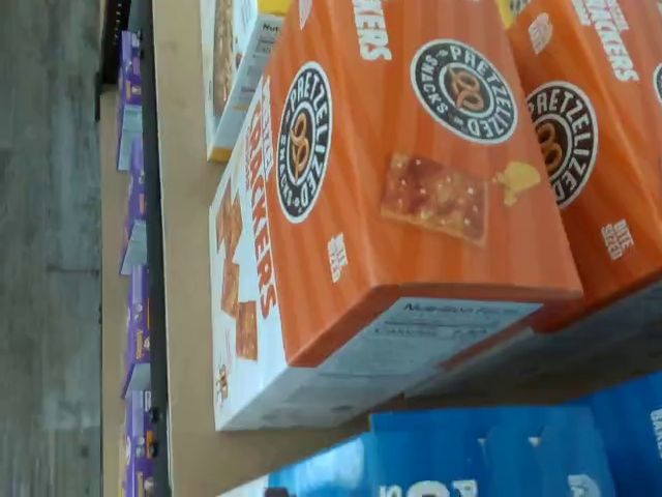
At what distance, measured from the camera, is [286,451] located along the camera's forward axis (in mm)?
350

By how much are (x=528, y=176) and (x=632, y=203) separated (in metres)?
0.057

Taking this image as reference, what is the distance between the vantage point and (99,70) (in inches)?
44.46

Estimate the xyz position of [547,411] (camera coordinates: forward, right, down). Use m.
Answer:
(0.163, 0.054, 0.039)

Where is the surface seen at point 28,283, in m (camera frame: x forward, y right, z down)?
(1.036, -0.514, 0.039)

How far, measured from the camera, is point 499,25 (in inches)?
9.04

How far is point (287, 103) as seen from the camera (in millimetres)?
241

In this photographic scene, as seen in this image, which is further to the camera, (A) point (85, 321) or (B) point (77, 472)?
(A) point (85, 321)

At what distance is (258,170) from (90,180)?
38.64 inches

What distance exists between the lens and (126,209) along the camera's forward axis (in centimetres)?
94.6

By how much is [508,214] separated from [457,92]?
0.148 ft

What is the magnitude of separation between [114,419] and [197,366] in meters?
0.659

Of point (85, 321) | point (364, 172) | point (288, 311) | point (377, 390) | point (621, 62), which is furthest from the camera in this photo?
point (85, 321)

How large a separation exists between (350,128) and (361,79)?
0.062 feet

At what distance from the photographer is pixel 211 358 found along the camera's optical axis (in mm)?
356

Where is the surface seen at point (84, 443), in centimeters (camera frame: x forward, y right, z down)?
(96.7, -39.3, 28.2)

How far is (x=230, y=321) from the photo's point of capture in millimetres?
314

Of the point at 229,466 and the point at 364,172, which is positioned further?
the point at 229,466

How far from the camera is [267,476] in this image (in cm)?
21.0

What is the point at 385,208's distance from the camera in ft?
0.579

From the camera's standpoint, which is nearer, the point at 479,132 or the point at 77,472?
the point at 479,132

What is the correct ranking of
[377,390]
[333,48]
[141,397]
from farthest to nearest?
[141,397]
[377,390]
[333,48]

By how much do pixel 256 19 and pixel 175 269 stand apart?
151mm
